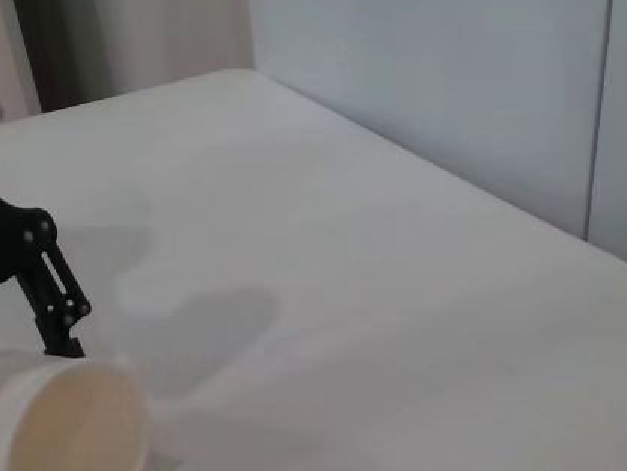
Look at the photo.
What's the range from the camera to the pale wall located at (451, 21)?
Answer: 64.2 cm
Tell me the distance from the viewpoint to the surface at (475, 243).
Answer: 59.4 cm
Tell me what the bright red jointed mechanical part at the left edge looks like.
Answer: It's black, not red, with jointed links
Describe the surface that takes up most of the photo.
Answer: It is a smooth, plain white surface, like a tabletop, with soft shadows on it.
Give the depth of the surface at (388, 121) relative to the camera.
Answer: 74.6 cm
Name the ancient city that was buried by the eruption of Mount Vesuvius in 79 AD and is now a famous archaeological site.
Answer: The city was Pompeii, in what is now Italy.
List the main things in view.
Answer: A black jointed mechanical part, a white round-rimmed object, a pale surface and grey panels
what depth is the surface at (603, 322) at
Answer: 51.1 cm
